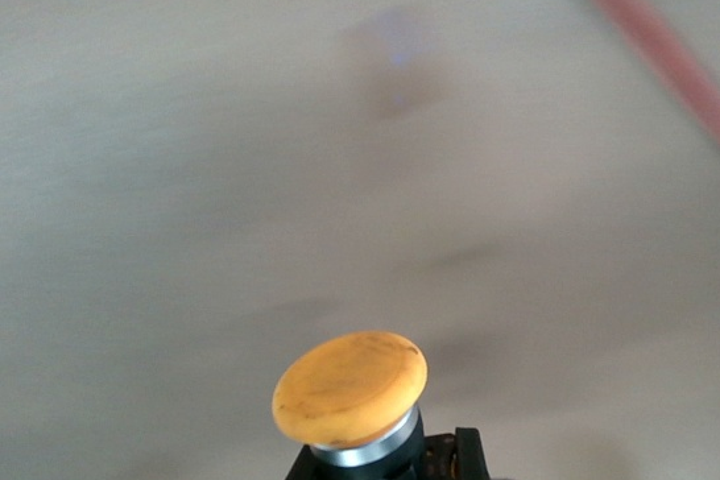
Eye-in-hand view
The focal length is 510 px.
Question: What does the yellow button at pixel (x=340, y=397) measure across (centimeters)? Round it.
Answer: 4

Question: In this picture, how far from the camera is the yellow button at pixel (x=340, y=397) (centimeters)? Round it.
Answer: 12

